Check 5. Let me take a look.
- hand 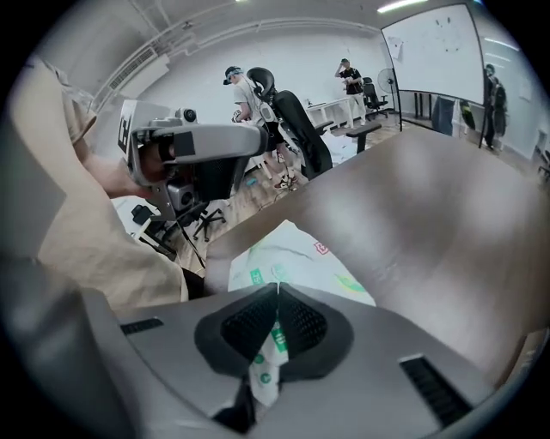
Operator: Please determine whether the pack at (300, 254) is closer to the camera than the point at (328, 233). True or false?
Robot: true
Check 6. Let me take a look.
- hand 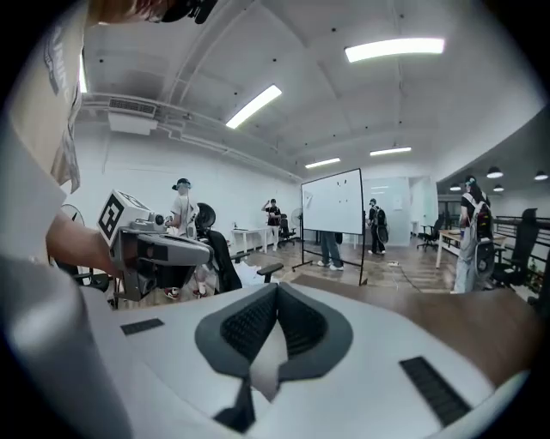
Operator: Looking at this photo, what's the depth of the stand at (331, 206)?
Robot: 196.0 centimetres
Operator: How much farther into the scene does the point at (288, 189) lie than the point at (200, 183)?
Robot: 276.1 centimetres
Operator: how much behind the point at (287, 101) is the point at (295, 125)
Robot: 90.0 centimetres
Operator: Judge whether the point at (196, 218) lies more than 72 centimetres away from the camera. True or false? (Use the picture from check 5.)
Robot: true
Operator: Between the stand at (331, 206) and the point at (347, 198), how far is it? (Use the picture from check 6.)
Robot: 30.2 centimetres
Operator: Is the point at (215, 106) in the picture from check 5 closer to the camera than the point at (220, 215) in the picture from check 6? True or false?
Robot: true
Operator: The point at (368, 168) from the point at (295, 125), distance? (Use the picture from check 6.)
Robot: 293.0 centimetres
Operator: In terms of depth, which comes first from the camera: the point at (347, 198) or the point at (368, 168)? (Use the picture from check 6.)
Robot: the point at (347, 198)
